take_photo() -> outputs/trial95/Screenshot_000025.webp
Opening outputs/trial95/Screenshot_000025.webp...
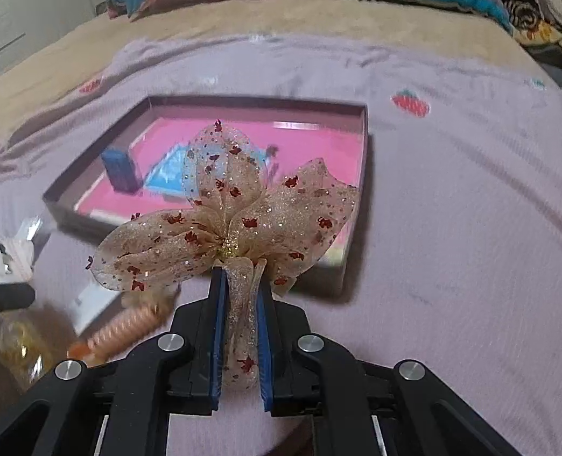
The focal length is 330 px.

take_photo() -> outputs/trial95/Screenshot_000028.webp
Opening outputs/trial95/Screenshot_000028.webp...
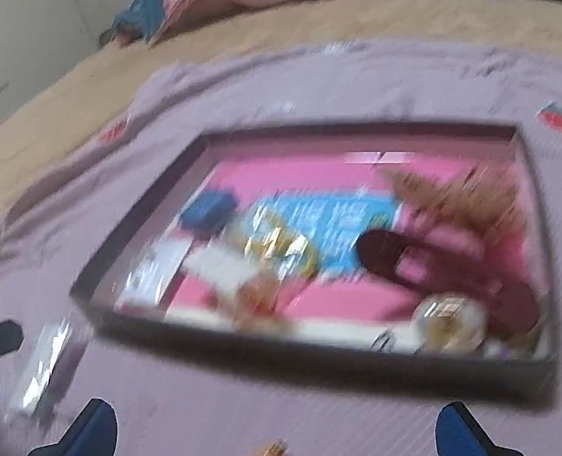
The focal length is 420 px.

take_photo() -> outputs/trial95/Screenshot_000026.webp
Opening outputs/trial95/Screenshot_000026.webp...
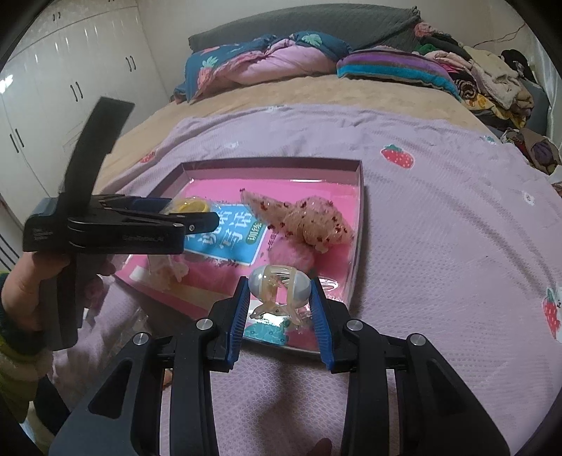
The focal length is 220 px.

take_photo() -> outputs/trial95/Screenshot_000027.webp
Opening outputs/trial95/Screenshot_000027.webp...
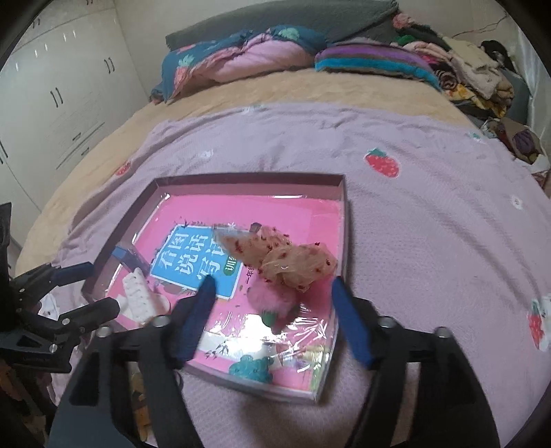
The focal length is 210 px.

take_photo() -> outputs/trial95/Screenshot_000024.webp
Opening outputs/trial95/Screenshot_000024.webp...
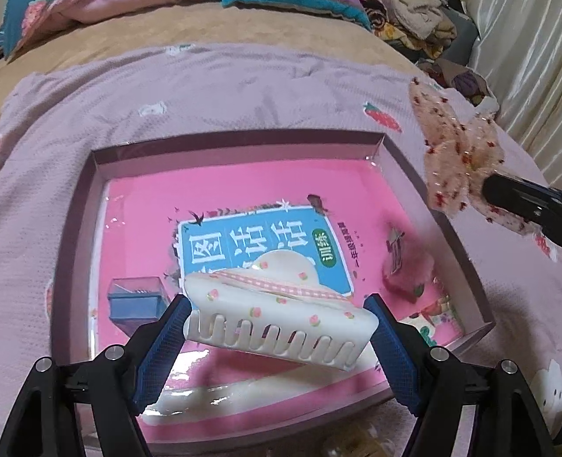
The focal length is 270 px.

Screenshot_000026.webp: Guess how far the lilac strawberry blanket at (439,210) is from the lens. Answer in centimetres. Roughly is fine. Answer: 21
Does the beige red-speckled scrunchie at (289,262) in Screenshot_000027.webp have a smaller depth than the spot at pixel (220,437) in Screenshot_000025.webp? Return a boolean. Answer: True
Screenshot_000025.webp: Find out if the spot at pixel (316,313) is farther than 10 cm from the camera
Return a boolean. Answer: True
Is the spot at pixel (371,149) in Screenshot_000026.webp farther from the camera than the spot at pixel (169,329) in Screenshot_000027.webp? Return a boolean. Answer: True
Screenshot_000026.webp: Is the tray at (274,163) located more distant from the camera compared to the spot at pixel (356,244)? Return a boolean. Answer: True
